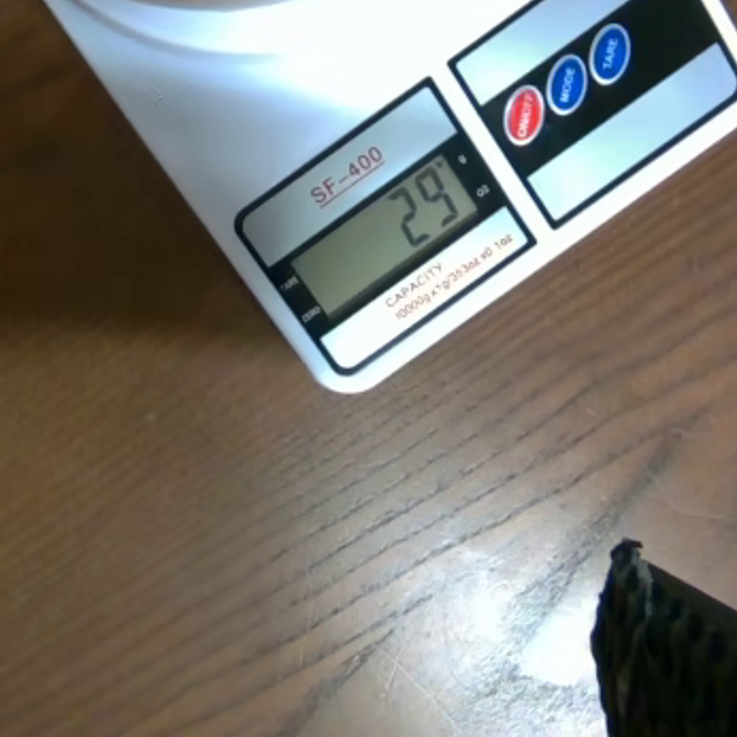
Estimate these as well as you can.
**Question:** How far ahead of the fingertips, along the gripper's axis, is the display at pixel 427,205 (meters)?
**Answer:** 0.121

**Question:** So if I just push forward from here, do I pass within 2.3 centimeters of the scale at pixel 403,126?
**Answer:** no

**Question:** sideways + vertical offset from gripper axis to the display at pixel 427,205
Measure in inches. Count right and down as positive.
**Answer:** (+1.7, -1.0)

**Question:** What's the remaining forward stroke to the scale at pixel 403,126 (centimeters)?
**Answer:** 12.8

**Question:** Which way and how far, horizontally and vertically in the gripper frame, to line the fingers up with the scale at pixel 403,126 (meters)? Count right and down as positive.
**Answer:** (+0.035, -0.045)

